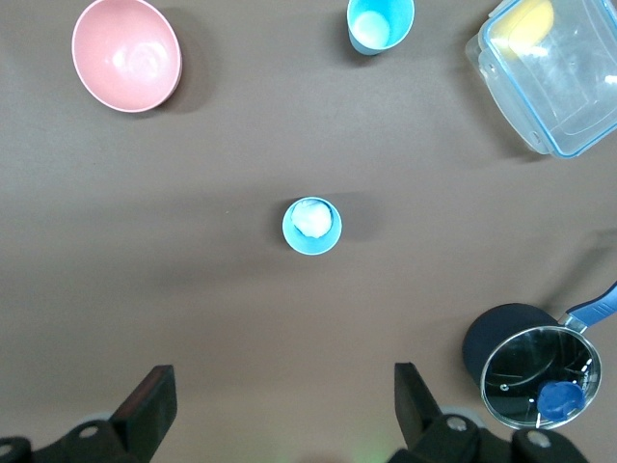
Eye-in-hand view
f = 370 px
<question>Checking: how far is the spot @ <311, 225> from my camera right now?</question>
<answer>Around 21.1 inches</answer>
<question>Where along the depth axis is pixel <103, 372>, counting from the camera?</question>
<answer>Around 25.1 inches</answer>
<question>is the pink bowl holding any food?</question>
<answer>no, the pink bowl is empty.</answer>
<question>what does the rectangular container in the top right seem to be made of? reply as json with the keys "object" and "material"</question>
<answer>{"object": "rectangular container", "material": "clear plastic or glass"}</answer>
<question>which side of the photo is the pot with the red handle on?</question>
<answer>right side, but the handle's blue</answer>
